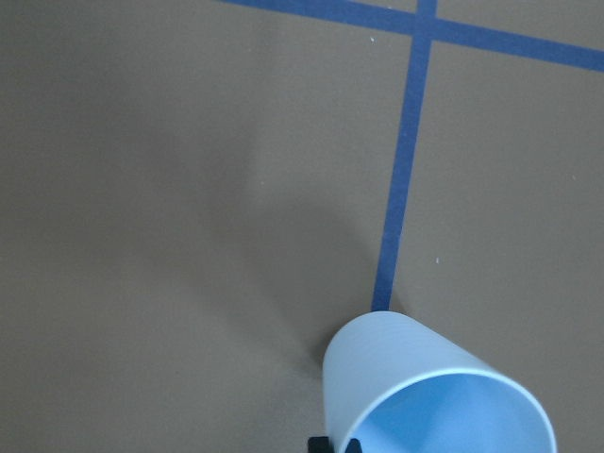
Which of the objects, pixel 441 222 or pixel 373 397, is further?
pixel 441 222

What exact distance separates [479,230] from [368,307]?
71 millimetres

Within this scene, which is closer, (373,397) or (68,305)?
(373,397)

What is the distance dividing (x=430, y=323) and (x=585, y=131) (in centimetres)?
13.1

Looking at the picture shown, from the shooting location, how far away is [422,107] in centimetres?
21.3

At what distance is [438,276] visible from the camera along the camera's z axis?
0.232 m

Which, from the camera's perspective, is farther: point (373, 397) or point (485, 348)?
point (485, 348)

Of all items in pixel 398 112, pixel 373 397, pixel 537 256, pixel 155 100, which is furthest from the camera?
pixel 537 256

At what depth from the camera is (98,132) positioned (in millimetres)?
188

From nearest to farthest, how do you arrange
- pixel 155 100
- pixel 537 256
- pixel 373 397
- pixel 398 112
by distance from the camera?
pixel 373 397 < pixel 155 100 < pixel 398 112 < pixel 537 256

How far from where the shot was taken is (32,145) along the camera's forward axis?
0.185 metres

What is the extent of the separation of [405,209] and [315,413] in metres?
0.118

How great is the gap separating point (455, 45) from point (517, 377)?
18.7 cm

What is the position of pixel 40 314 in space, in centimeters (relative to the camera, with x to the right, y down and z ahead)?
(-11.9, 3.9, 19.8)

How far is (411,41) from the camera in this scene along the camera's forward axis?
0.205 meters

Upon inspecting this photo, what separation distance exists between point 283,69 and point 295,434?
0.185m

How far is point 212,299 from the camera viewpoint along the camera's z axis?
0.211 m

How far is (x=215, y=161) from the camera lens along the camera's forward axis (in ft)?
0.654

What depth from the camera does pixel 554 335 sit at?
0.831 feet

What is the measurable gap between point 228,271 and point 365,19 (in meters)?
0.133

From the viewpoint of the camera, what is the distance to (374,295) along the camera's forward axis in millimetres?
227

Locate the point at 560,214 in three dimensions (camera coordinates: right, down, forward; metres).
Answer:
(0.141, -0.007, 0.239)

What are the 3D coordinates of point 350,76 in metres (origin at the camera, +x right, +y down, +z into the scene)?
(0.023, -0.070, 0.203)
